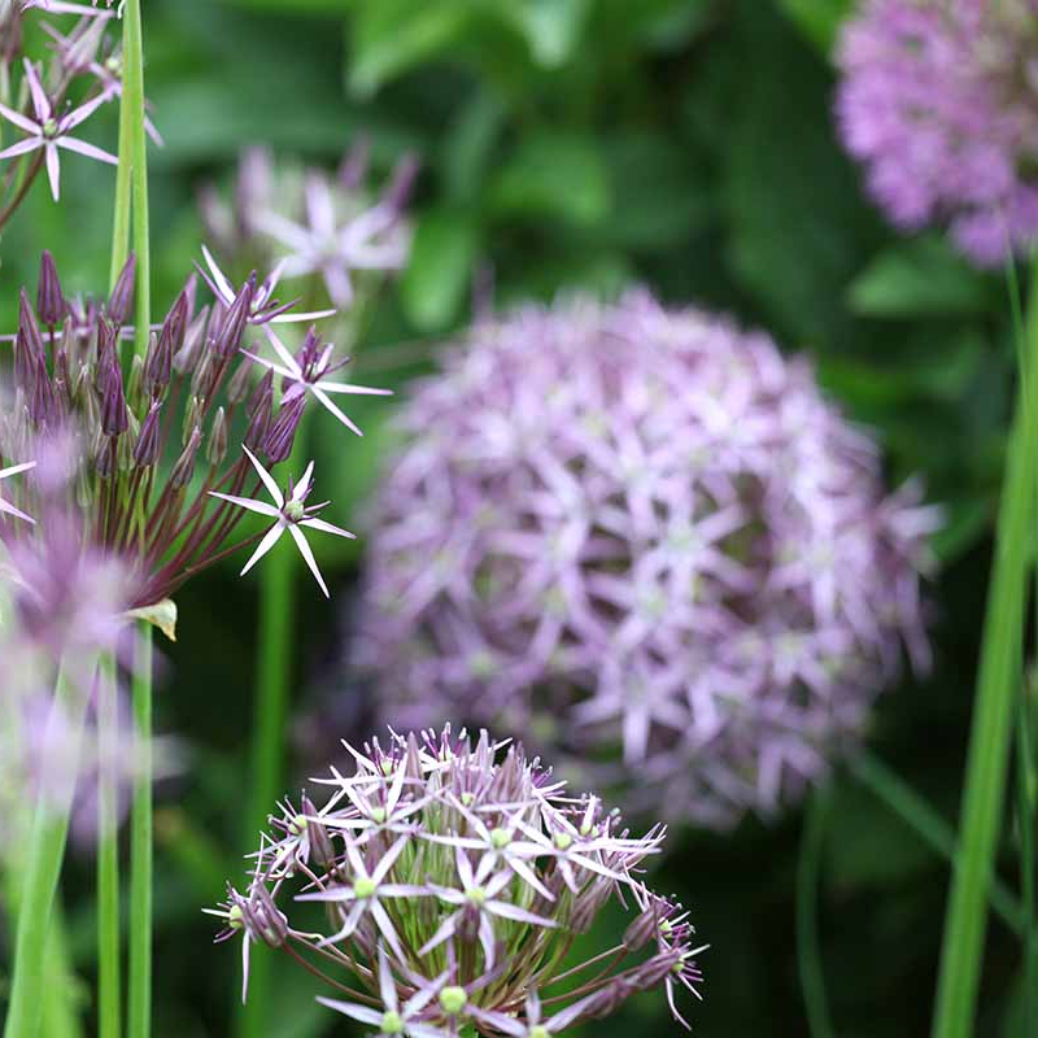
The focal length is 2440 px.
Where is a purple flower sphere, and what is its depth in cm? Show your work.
Location: (640, 559)
Opposite edges: (393, 466), (920, 662)
Size in the image = √((920 - 393)² + (662 - 466)²) = 562 px
Physical size ≈ 15.5 cm
Depth = focal length × physical size / size in the image = 2440 × 15.5 / 562 = 67.3 cm
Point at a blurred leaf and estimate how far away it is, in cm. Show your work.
Location: (917, 282)
Opposite edges: (847, 287), (985, 279)
Size in the image = √((985 - 847)² + (287 - 279)²) = 138 px
Physical size ≈ 4.4 cm
Depth = focal length × physical size / size in the image = 2440 × 4.4 / 138 = 77.8 cm
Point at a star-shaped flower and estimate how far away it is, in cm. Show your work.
Location: (335, 241)
Opposite edges: (257, 225), (406, 254)
Size in the image = √((406 - 257)² + (254 - 225)²) = 152 px
Physical size ≈ 4.0 cm
Depth = focal length × physical size / size in the image = 2440 × 4.0 / 152 = 64.2 cm
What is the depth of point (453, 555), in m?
0.676
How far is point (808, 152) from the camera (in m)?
0.848
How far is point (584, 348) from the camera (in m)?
0.699
